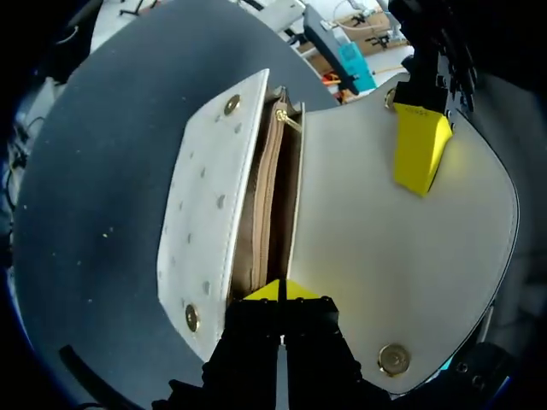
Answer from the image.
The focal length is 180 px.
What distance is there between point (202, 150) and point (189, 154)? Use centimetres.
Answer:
2.7
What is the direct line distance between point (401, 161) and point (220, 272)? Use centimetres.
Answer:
10.8
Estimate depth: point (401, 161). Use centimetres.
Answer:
7.2
